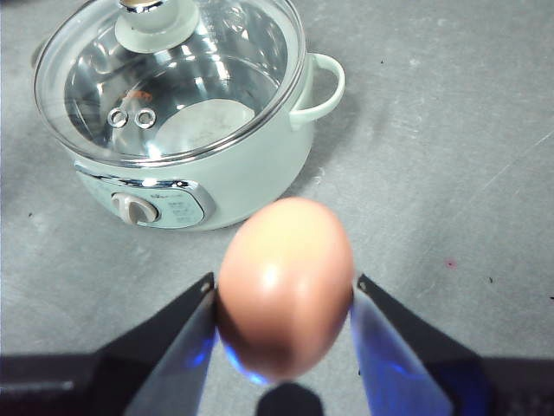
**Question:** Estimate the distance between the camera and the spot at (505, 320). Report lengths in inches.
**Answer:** 13.7 inches.

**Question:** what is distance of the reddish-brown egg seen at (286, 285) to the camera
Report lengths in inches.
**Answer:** Maybe 4.1 inches.

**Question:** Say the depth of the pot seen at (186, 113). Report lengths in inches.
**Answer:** Close to 18.3 inches.

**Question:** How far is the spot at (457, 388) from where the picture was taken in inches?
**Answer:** Looks like 2.6 inches.

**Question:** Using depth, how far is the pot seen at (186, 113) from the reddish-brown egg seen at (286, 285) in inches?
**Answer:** About 15.8 inches apart.

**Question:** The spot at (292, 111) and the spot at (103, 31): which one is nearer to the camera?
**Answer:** The spot at (292, 111), by the look of it.

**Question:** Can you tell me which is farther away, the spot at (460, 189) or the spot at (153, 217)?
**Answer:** The spot at (460, 189), it's more distant.

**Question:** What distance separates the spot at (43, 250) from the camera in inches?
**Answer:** I'd say 16.6 inches.

